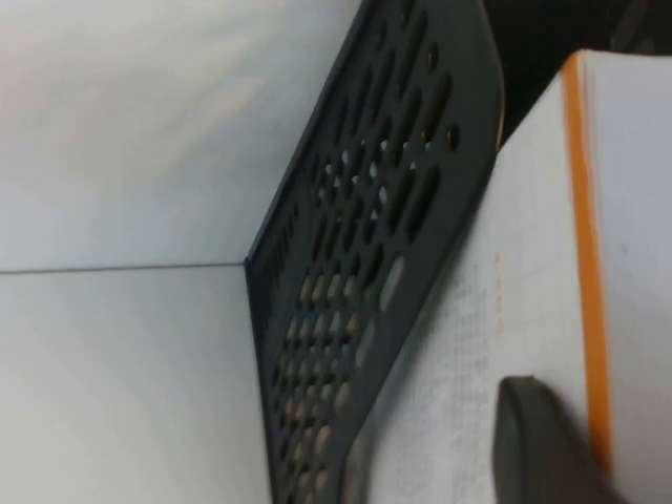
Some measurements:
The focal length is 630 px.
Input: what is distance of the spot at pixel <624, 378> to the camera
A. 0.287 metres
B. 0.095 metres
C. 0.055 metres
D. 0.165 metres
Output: B.
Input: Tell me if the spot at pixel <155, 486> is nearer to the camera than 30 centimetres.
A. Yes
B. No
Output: B.
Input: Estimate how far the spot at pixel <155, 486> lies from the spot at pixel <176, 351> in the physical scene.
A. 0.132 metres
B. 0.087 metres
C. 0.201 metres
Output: B.
